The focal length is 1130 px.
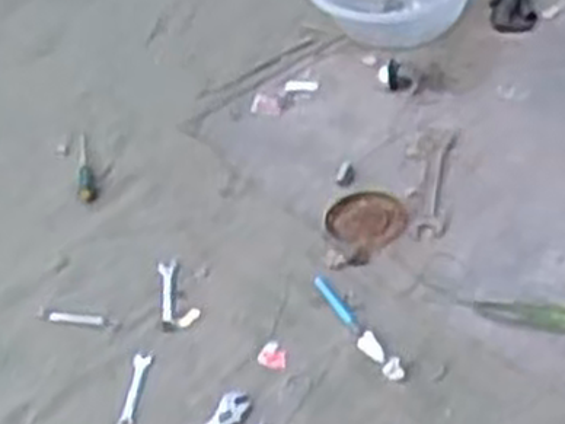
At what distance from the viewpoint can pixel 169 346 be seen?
65.07 inches

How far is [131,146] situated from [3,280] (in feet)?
1.050

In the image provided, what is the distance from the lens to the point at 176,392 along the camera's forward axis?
5.236 ft

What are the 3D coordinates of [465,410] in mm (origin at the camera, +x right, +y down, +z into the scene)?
(245, 266, 1497)

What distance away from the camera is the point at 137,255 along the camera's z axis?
1.841m

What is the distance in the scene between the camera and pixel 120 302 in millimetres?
1750

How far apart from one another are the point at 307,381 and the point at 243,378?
0.310 ft

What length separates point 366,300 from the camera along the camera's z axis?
1666 millimetres

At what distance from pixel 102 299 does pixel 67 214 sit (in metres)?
0.217

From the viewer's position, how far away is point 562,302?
1.598 metres

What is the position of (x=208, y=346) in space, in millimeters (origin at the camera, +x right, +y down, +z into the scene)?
(-106, 194, 1647)

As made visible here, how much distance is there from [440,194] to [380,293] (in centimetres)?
24.8

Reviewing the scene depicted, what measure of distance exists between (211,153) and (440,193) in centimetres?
42.1

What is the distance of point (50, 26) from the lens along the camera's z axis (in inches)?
99.00

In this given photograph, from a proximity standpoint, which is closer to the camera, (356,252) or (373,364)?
(373,364)

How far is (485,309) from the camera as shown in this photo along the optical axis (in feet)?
5.258

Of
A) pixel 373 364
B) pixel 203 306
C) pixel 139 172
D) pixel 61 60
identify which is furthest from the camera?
pixel 61 60

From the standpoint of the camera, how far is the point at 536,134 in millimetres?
1967

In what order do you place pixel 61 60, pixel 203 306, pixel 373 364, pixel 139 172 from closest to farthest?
1. pixel 373 364
2. pixel 203 306
3. pixel 139 172
4. pixel 61 60

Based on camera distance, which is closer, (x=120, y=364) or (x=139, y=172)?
(x=120, y=364)

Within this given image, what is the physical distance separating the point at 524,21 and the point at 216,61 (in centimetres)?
62.9

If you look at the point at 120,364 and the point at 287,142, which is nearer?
the point at 120,364

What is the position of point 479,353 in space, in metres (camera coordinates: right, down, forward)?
(0.274, 0.196, 1.552)
